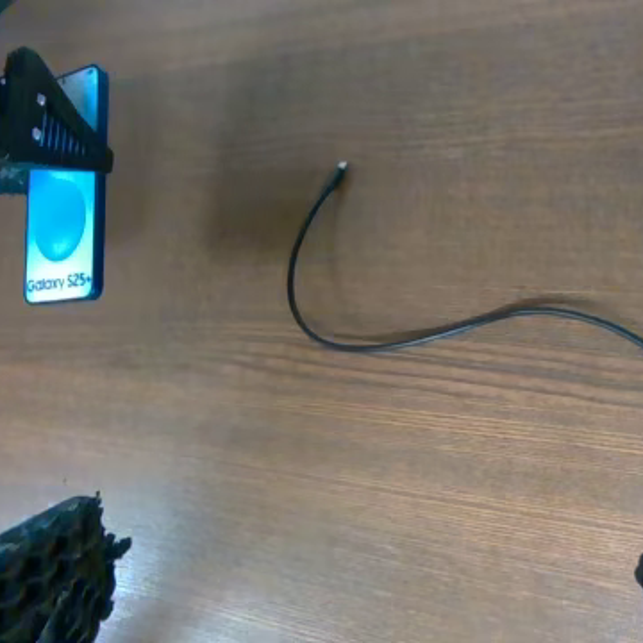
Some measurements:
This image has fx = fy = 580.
the phone left-right offset from the gripper axis: left by 21.9 cm
forward distance from the gripper tips along the tool axis to the phone: 31.7 cm
